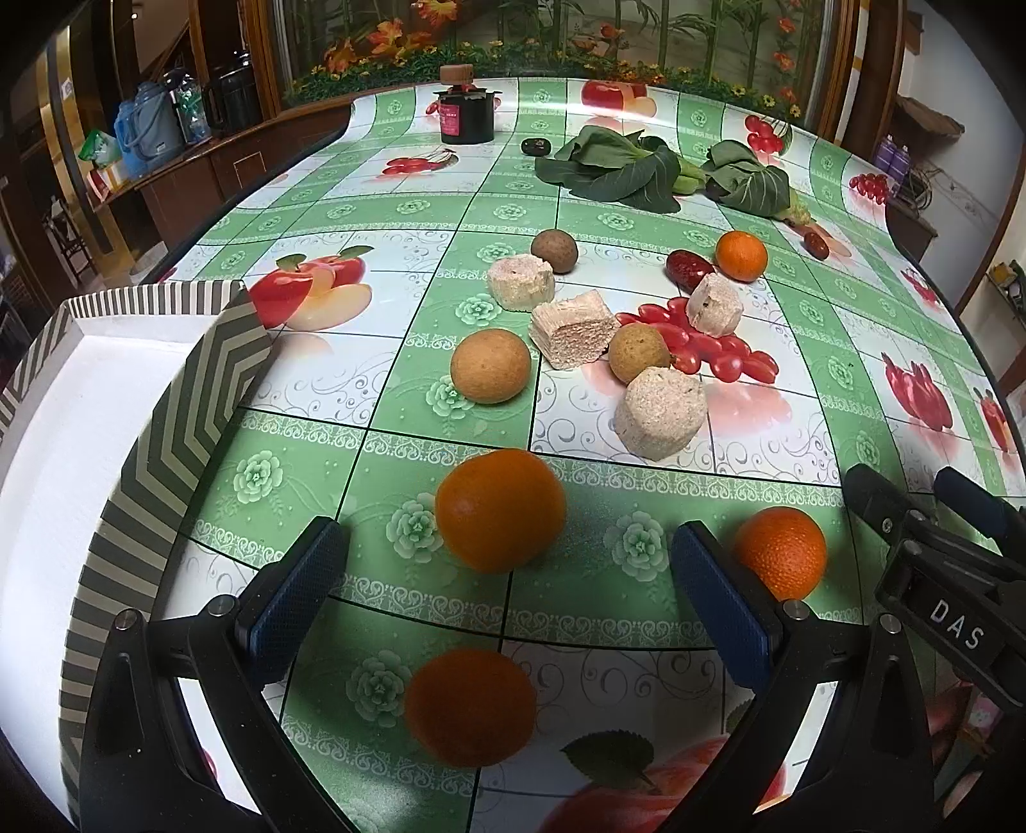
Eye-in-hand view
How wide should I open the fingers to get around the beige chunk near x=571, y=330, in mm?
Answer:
30 mm.
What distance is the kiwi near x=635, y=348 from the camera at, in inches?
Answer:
5.2 in.
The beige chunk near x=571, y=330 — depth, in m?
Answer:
0.141 m.
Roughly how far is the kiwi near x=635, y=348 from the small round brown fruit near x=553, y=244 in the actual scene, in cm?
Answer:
7.7 cm.
